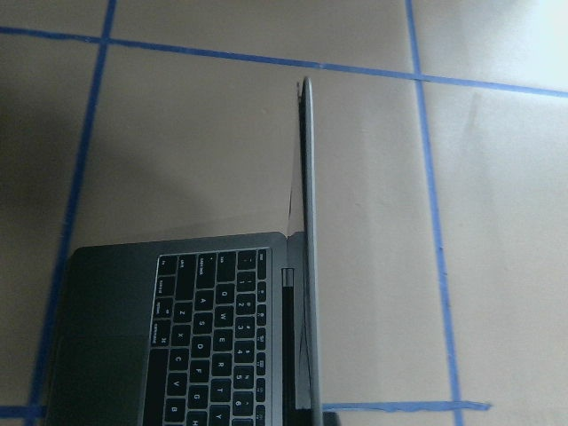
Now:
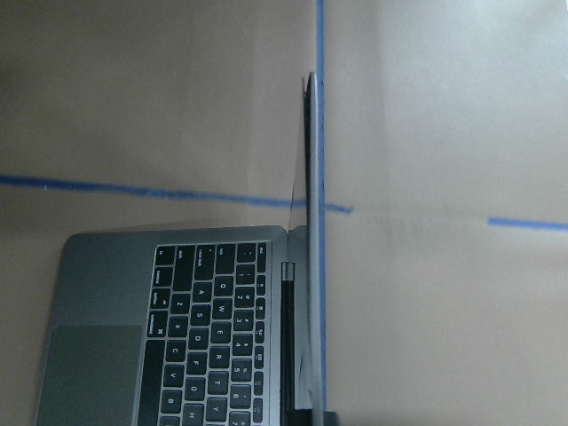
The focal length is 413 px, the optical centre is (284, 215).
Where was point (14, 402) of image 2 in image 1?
out of view
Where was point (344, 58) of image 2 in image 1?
[461, 217]
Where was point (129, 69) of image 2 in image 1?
hidden
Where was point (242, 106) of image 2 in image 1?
[365, 290]
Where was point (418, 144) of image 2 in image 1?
[548, 314]
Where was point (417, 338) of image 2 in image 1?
out of view
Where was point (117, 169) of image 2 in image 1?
hidden
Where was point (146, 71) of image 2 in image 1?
hidden
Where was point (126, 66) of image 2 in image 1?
hidden
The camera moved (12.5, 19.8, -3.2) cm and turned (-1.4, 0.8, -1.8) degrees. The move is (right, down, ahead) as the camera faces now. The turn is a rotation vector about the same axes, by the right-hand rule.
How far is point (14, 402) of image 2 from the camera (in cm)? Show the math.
In image 1: out of view, so can't triangulate
Estimated depth ≈ 34.4 cm
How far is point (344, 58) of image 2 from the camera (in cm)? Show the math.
In image 1: (461, 217)
Lens distortion: small
Without the rotation = (461, 217) rotated by (1.4, -0.8, 1.8) degrees = (454, 212)
Parallax in y = 212 − 58 = 154 px
Pixels from centre = 212 − 215 = -3 px
Depth = (focal length × move down − pixels from centre × move ahead) / parallax = (413 × 19.8 − (-3) × (-3.2)) / 154 = (8177.4 − 9.6) / 154 = 8167.8 / 154 = 53.0 cm
